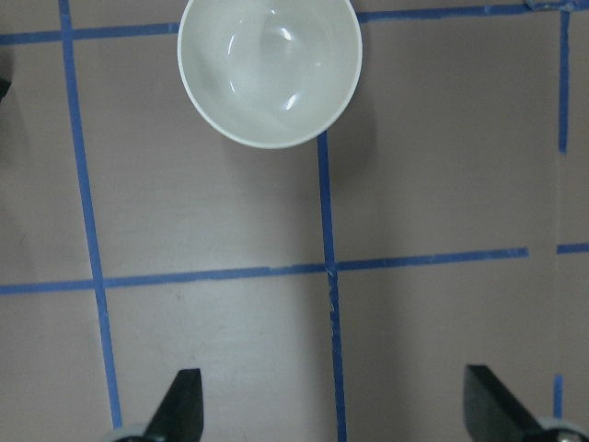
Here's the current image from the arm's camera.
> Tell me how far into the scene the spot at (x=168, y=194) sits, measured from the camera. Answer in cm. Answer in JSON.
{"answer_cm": 42.8}
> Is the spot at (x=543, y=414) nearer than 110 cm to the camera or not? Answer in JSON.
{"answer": true}
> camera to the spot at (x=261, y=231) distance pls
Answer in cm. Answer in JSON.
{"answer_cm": 43.6}
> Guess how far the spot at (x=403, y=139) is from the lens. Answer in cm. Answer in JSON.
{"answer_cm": 42.7}
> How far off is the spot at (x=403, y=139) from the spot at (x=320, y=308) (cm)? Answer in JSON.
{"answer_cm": 19.3}
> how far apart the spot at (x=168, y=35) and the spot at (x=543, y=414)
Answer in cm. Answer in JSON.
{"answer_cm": 56.2}
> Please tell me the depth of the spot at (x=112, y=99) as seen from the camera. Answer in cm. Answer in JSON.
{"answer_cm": 41.3}
